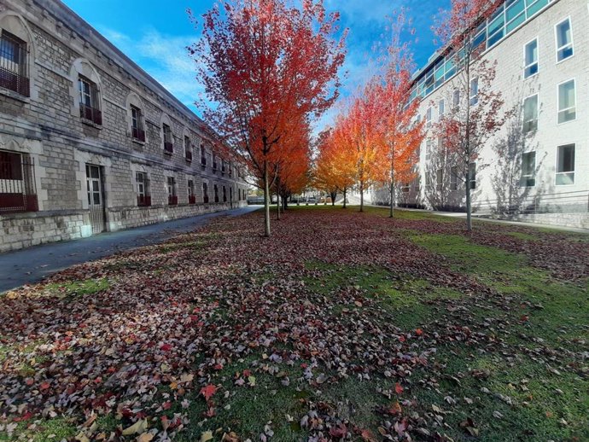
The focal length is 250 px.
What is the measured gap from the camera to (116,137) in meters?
13.8

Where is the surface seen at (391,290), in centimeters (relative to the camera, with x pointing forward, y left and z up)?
(488, -186, -133)

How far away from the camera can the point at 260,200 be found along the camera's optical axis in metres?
64.6

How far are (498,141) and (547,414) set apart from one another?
2104 cm

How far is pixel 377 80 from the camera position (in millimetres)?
17469

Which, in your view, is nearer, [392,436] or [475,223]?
[392,436]

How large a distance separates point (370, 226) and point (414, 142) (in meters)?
8.64

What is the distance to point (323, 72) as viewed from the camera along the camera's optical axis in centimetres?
937

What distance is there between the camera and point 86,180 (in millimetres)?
11836

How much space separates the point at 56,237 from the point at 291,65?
1108 centimetres

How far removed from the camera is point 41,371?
2764 mm

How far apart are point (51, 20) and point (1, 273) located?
10.2 meters

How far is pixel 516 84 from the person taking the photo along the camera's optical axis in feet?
54.2

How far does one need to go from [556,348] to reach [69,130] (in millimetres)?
15703

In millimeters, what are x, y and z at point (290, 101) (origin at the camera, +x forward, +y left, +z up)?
(9117, 138, 4295)

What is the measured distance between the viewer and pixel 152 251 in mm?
8477

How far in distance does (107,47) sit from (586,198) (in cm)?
2543

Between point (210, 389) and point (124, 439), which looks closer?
point (124, 439)

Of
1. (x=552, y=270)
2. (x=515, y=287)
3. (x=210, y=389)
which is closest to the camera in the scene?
(x=210, y=389)

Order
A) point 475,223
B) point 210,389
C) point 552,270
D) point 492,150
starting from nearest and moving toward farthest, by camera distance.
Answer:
point 210,389
point 552,270
point 475,223
point 492,150

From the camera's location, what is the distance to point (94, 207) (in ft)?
40.7

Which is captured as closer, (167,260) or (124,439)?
(124,439)

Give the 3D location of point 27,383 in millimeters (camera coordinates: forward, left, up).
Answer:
(2588, 2712, -1653)
